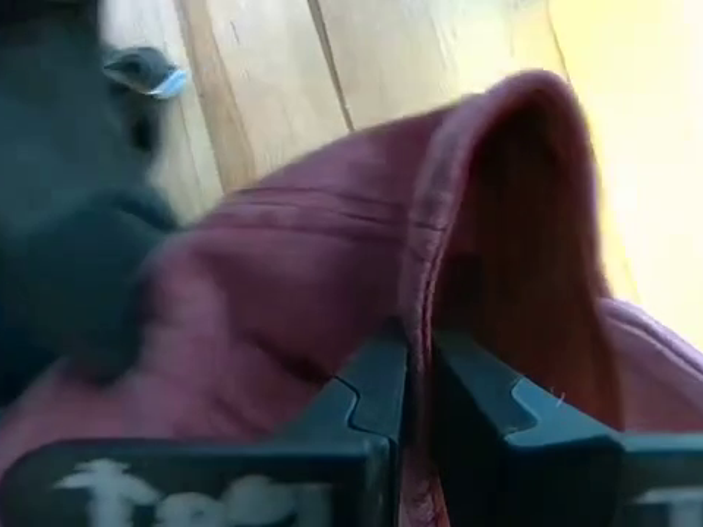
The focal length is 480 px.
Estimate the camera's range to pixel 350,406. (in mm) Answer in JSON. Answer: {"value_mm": 65}
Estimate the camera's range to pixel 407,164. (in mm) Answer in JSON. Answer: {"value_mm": 113}
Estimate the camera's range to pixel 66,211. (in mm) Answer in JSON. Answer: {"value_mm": 92}
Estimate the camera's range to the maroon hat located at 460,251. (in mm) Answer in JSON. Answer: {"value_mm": 119}
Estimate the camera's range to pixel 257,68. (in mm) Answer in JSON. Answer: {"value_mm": 159}
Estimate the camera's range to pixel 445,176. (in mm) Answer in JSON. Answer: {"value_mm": 104}
